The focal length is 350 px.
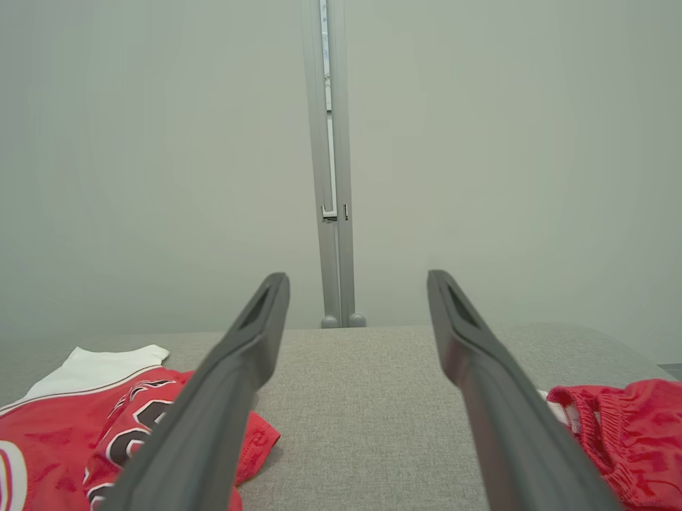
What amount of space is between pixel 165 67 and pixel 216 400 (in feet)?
2.634

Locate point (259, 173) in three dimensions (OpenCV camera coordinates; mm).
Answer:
(-172, -173, 740)

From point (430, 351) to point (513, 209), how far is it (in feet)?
1.495

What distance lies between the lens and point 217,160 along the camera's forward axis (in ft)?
2.406

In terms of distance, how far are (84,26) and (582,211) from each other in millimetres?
1089

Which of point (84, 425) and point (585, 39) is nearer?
point (84, 425)

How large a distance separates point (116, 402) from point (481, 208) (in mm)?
709

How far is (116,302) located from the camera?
83.5cm

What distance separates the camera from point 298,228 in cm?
77.2

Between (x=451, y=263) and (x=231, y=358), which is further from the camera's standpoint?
(x=451, y=263)

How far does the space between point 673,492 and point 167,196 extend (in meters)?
0.854

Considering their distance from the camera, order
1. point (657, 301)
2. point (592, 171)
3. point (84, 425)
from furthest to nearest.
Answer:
1. point (657, 301)
2. point (592, 171)
3. point (84, 425)

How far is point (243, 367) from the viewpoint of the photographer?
0.261 feet

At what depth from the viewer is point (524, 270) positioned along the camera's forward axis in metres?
0.785

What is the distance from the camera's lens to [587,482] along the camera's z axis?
52 millimetres

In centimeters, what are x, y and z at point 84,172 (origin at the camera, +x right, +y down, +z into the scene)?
(-55.4, -18.1, 74.7)

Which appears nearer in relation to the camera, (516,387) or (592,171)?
(516,387)

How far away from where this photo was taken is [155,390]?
0.298m

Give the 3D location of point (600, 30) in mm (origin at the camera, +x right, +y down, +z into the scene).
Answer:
(499, -434, 640)

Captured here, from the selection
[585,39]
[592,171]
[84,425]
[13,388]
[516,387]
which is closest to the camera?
[516,387]

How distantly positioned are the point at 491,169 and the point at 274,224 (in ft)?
1.566

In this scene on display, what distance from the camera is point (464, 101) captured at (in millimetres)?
690

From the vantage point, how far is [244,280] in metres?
0.810
